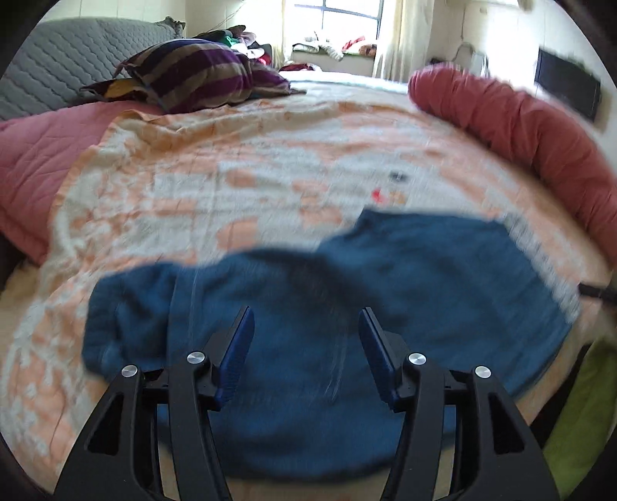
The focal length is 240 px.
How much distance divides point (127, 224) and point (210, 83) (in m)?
0.461

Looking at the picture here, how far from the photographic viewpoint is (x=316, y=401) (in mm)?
119

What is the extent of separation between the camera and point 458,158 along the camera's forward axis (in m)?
0.451

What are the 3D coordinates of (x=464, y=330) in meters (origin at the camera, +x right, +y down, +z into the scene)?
(0.132, 0.064, 0.158)

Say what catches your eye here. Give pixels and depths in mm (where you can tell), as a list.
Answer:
- orange-and-white blanket (231,185): 306 mm
- striped purple pillow (192,77): 416 mm
- long red bolster (520,130)

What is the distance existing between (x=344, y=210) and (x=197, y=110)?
478mm

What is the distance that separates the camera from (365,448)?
0.320 feet

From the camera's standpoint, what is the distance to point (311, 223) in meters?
0.258

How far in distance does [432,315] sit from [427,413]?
0.141m

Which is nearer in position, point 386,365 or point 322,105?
point 386,365

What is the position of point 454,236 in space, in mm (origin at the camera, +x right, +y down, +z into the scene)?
(168, -21, 233)

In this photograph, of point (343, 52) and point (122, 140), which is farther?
point (343, 52)

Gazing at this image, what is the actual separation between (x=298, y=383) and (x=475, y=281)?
19.2 centimetres

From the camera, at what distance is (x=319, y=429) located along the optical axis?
10.5cm

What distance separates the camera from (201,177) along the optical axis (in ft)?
1.043

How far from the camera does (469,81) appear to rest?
501mm

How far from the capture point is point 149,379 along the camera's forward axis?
2.50 inches

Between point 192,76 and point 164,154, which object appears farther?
point 192,76
